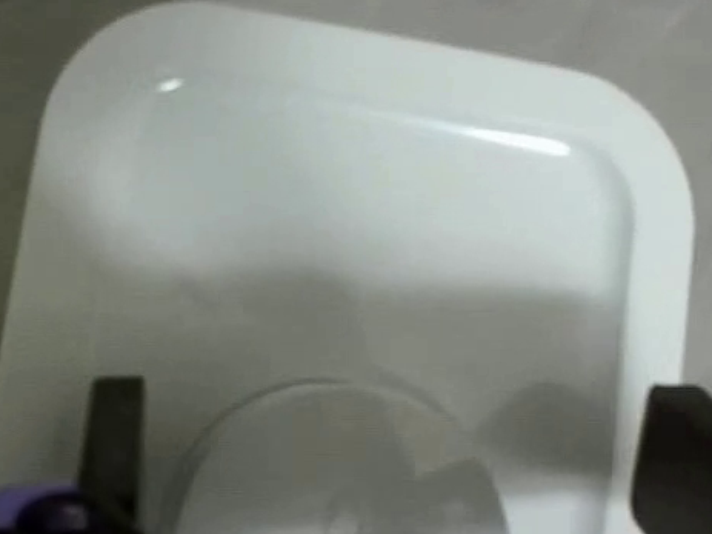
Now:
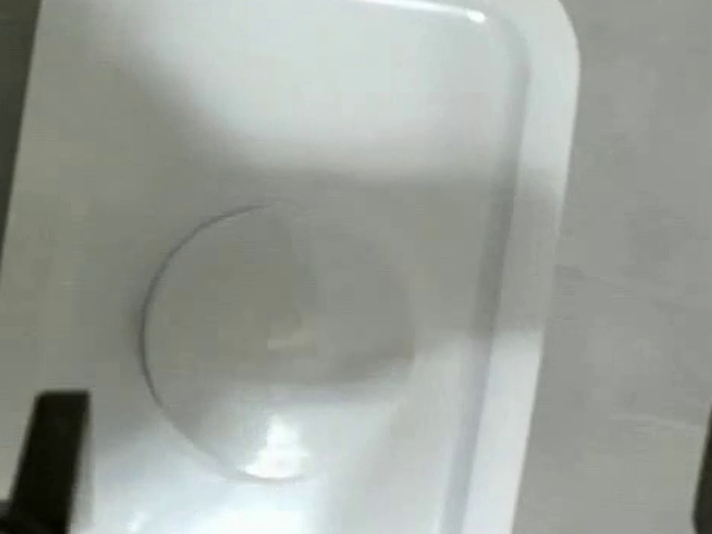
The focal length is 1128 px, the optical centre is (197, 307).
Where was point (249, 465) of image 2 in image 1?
out of view
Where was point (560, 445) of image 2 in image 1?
out of view
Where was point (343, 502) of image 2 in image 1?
out of view
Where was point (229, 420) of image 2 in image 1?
out of view
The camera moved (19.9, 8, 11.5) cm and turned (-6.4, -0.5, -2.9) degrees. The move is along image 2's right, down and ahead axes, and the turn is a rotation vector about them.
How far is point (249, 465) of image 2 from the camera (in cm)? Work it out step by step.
Match in image 1: out of view, so can't triangulate
Estimated depth ≈ 25.1 cm
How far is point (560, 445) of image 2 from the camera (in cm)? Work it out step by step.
Match in image 1: out of view, so can't triangulate
Estimated depth ≈ 26.0 cm
